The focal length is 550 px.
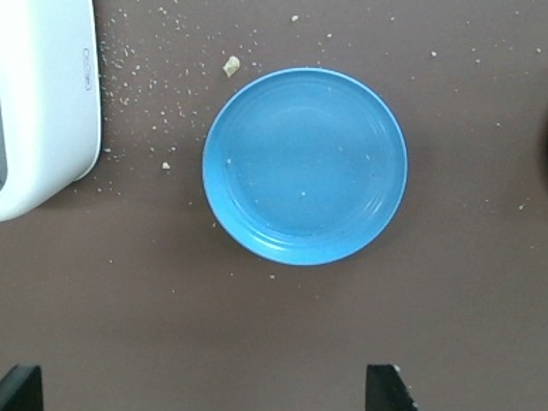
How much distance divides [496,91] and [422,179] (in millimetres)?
109

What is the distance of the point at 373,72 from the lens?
53.0 centimetres

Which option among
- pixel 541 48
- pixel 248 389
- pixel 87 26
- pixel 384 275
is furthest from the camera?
pixel 248 389

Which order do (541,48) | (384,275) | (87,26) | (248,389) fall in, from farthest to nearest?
(248,389) > (384,275) > (541,48) > (87,26)

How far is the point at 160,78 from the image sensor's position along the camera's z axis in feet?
1.740

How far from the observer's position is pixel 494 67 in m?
0.529

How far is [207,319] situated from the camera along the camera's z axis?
614 mm

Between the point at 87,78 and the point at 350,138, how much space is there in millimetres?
257

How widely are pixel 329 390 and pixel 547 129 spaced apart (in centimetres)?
36.3

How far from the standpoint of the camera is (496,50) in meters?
0.524

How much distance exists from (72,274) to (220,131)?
0.235 metres

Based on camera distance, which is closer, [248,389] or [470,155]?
[470,155]

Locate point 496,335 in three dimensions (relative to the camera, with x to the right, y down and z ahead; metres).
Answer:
(0.241, 0.140, 0.619)

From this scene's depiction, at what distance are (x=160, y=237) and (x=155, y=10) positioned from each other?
0.233 meters

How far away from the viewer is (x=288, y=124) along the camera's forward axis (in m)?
0.538

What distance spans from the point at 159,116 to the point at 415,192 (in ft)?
0.889

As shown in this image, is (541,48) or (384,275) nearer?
(541,48)

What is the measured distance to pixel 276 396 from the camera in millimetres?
645

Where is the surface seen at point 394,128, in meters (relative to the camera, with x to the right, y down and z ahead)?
(0.113, -0.073, 0.523)

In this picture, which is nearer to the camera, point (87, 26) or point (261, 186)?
point (87, 26)

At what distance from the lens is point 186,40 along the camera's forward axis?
0.519 meters

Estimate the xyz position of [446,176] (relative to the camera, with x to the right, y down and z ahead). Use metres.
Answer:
(0.173, -0.030, 0.563)

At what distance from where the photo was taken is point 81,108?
0.473m
